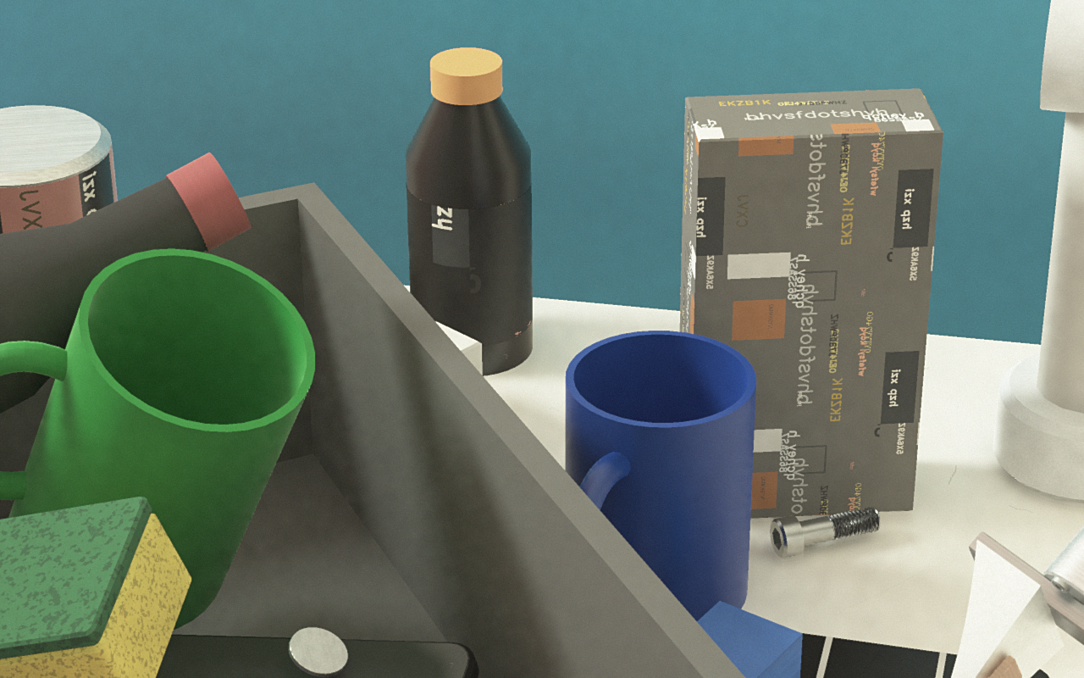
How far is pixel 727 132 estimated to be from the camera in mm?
908

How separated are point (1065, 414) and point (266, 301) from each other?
33.7 cm

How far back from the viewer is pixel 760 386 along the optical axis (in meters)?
0.96

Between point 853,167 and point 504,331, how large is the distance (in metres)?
0.22

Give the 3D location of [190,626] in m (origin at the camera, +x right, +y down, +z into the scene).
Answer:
(-0.130, 0.106, 0.922)

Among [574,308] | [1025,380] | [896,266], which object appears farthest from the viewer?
[574,308]

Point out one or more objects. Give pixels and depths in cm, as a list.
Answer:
- bottle (472,210): 104.5 cm
- bolt (820,530): 96.1 cm

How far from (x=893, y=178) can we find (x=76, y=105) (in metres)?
0.56

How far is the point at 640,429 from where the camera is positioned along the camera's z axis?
0.87 metres

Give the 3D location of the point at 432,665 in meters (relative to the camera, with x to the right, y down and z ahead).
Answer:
(-0.036, 0.108, 0.821)

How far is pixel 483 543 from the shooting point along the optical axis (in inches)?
33.55

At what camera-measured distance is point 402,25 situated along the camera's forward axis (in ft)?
4.15

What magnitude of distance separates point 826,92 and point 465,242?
188mm

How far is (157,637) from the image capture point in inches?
29.53

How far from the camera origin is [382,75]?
50.41 inches

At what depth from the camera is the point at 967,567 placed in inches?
37.69

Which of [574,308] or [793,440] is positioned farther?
[574,308]
